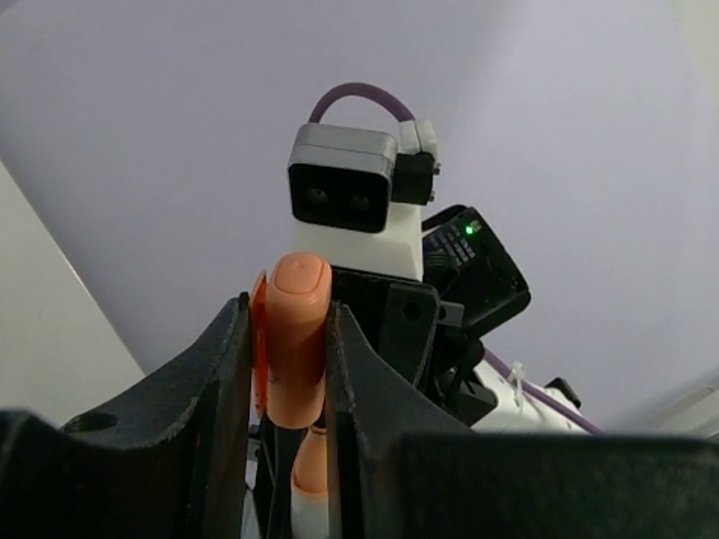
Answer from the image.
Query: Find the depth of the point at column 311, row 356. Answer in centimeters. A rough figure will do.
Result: 10 centimeters.
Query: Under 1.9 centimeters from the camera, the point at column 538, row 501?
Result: no
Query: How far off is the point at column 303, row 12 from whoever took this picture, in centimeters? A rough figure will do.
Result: The depth is 77 centimeters.
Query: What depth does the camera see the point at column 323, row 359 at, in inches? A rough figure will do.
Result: Depth: 4 inches.
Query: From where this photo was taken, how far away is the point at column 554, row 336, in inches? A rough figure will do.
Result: Roughly 35 inches.
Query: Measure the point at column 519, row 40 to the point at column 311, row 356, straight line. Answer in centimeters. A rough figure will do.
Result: My estimate is 80 centimeters.
